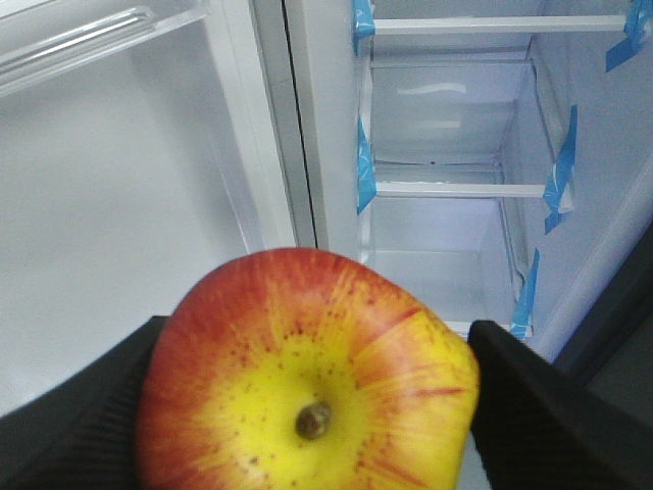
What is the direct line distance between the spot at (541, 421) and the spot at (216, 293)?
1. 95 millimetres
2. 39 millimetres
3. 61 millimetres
3
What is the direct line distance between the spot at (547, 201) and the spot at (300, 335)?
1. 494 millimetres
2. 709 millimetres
2
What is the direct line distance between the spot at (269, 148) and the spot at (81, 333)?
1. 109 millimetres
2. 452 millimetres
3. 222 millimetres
3
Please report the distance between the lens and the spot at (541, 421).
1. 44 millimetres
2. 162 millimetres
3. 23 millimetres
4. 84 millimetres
4
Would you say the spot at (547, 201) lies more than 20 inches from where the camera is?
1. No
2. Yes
2
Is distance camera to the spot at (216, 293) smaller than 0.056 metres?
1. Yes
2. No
2
